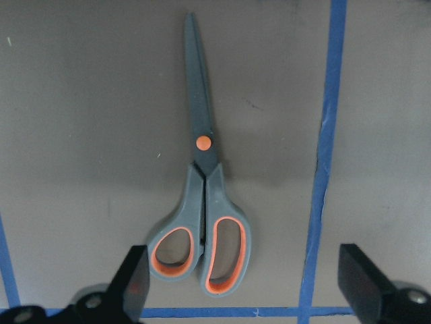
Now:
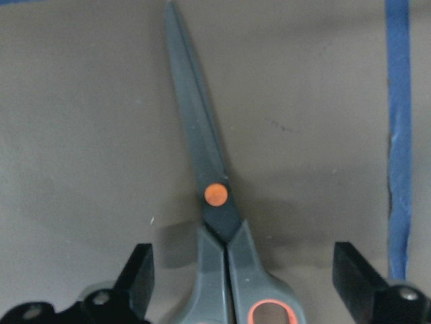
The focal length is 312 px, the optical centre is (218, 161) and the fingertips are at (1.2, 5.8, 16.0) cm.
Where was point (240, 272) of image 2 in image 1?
[212, 196]
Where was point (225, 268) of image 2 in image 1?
[203, 192]
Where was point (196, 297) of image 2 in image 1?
[182, 209]
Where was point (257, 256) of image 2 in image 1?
[225, 187]
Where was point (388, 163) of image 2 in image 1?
[318, 138]
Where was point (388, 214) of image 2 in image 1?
[314, 173]
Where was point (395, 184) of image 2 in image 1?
[321, 153]
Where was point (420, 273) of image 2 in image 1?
[331, 215]
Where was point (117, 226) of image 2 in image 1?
[135, 155]
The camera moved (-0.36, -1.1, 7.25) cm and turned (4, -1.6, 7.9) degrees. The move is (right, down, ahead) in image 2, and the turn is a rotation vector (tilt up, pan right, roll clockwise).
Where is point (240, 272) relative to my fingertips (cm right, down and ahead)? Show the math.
Same point in image 1: (212, 196)
Lens distortion: small
Corrected for the turn = (212, 196) rotated by (-4, 1.6, -7.9) degrees = (227, 218)
Shift in y = 218 − 272 = -54 px
Pixels from centre = 218 − 161 = 57 px
Depth = (focal length × move down − pixels from centre × move ahead) / shift = (312 × (-1.1) − 57 × 7.25) / (-54) = (-343.2 − 413.25) / (-54) = -756.45 / (-54) = 14.0 cm
Right of the camera = (x − centre x) × depth / focal length = (240 − 218) × 14.0 / 312 = 1.0 cm
Down from the camera = (y − centre y) × depth / focal length = (272 − 161) × 14.0 / 312 = 5.0 cm
From the fingertips = (right, down, depth) − fingertips = (1.0, 5.0, 14.0) − (1.2, 5.8, 16.0) = (-0.2, -0.8, -2.0) cm
Would the fingertips close on that exact spot? maybe
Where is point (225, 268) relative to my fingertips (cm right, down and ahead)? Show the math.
Same point in image 1: (203, 192)
Lens distortion: small
Corrected for the turn = (203, 192) rotated by (-4, 1.6, -7.9) degrees = (218, 215)
Shift in y = 215 − 268 = -53 px
Pixels from centre = 215 − 161 = 54 px
Depth = (focal length × move down − pixels from centre × move ahead) / shift = (312 × (-1.1) − 54 × 7.25) / (-53) = (-343.2 − 391.5) / (-53) = -734.7 / (-53) = 13.9 cm
Right of the camera = (x − centre x) × depth / focal length = (225 − 218) × 13.9 / 312 = 0.3 cm
Down from the camera = (y − centre y) × depth / focal length = (268 − 161) × 13.9 / 312 = 4.8 cm
From the fingertips = (right, down, depth) − fingertips = (0.3, 4.8, 13.9) − (1.2, 5.8, 16.0) = (-0.9, -1.0, -2.1) cm
Would the fingertips close on that exact spot? maybe
